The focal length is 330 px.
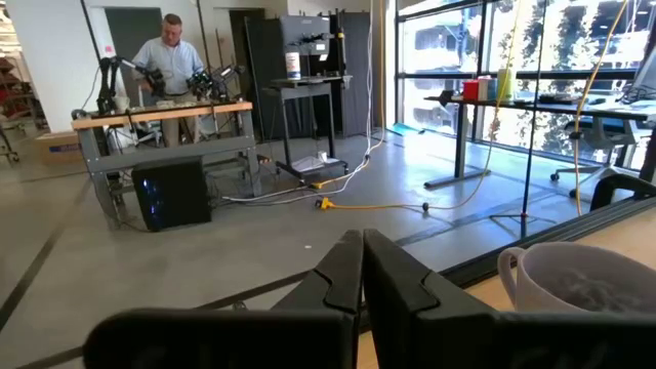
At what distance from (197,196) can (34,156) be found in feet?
10.719

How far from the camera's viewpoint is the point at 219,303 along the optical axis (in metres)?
1.738

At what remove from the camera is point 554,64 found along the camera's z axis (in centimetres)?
325.6

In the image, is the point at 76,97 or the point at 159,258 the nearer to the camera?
the point at 159,258

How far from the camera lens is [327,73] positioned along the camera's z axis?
3169 mm

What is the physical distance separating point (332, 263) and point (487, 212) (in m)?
2.785

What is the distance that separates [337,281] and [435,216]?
8.577 feet

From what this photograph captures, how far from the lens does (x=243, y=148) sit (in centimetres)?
284.0

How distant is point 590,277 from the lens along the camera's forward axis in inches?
10.01

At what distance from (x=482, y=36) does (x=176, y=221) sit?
374.5 centimetres

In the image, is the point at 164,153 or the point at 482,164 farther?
the point at 482,164

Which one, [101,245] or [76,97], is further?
[76,97]

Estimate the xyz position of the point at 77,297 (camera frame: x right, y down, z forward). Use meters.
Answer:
(-1.410, 0.610, 1.822)

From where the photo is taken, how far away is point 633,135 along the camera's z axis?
234.0 cm

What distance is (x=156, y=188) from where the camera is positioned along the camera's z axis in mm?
2554

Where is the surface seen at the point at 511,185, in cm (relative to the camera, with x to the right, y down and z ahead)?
(168.7, -2.8, 307.2)

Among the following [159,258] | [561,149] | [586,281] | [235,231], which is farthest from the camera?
[561,149]

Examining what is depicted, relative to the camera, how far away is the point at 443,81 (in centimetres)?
437.1

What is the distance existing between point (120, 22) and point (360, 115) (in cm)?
307.6

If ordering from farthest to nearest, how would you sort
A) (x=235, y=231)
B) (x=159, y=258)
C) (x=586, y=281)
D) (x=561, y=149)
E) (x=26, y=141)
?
(x=26, y=141) > (x=561, y=149) > (x=235, y=231) > (x=159, y=258) > (x=586, y=281)

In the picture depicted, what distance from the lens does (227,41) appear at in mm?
4040

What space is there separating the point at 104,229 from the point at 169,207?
58.2 cm

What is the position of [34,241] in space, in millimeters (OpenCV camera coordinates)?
(-2246, 404, 2482)
